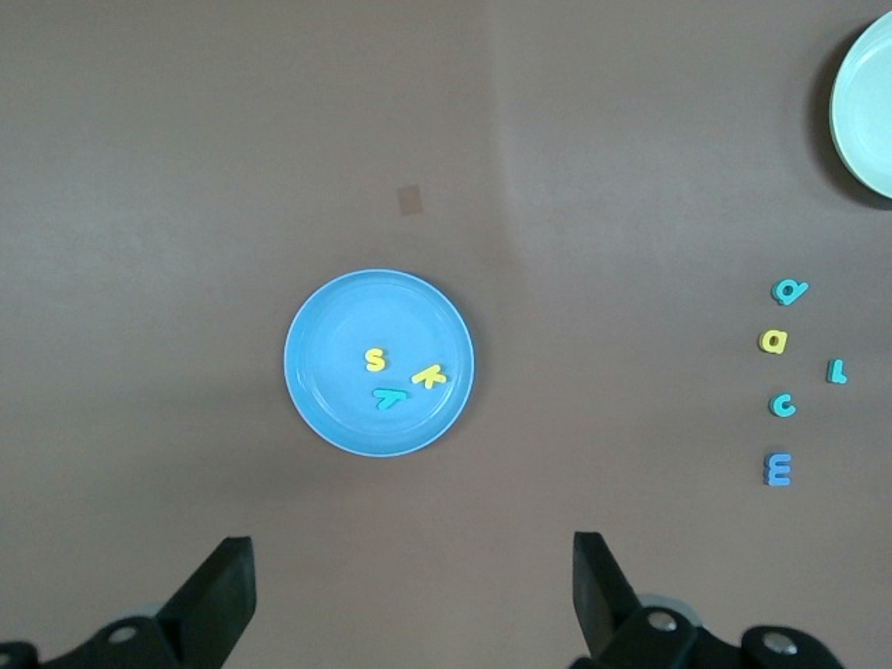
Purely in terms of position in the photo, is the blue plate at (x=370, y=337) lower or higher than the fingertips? Higher
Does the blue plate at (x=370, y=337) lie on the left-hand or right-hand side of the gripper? left
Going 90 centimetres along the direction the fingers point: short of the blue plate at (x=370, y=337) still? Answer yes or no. No
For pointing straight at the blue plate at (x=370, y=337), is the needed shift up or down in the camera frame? up
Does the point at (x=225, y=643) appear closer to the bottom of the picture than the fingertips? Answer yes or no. Yes
